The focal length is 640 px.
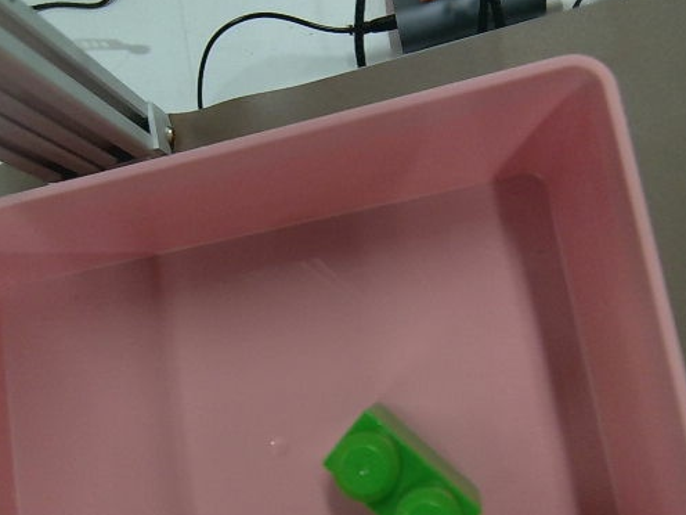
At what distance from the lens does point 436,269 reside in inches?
12.31

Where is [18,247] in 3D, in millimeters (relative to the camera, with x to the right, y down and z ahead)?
(-152, -5, 298)

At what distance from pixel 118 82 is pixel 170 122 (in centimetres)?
4.7

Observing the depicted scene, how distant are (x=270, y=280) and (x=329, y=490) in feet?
0.354

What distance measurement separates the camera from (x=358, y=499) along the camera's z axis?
24.9 cm

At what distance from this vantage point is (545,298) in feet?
0.987

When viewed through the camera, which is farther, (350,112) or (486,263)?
(486,263)

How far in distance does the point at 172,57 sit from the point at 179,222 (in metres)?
0.235

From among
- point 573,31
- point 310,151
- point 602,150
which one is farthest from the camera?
point 573,31

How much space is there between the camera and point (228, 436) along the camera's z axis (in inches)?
12.55

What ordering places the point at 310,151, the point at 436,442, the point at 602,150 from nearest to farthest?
the point at 602,150
the point at 310,151
the point at 436,442

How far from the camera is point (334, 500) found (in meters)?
0.304

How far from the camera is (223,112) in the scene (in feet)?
1.131

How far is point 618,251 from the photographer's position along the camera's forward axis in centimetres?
22.5

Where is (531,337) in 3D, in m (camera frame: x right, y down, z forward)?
(0.088, 0.037, 0.299)

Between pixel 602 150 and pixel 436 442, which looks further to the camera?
pixel 436 442

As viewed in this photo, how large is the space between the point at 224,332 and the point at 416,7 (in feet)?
0.800

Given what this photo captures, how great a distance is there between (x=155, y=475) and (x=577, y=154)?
251 mm

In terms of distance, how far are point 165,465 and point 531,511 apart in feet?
0.591

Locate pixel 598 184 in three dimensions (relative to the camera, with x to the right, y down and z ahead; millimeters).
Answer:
(93, -26, 236)

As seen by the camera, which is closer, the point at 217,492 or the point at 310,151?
the point at 310,151

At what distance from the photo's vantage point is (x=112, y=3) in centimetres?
50.3

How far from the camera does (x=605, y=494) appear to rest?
11.14 inches
